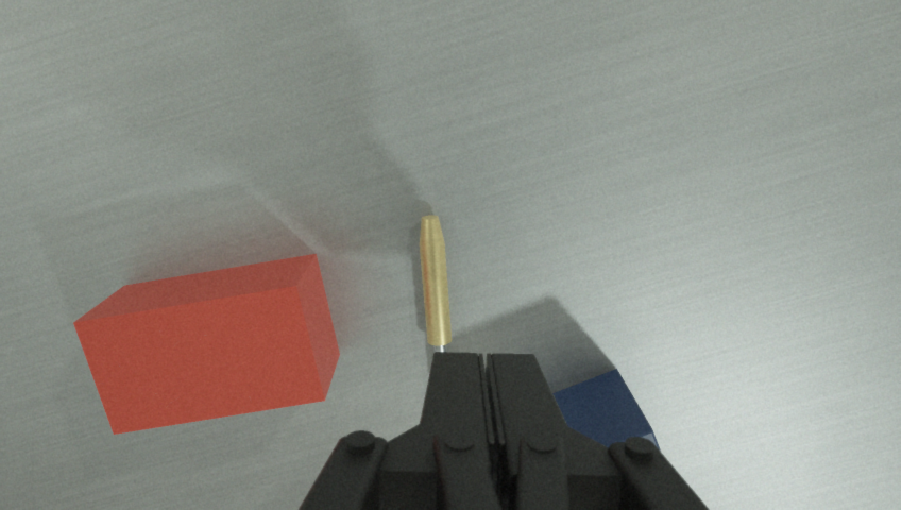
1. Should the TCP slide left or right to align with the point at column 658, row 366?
right
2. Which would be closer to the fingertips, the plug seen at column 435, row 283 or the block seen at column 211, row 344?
the plug
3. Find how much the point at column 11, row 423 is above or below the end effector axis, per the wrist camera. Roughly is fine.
down by 1 inch
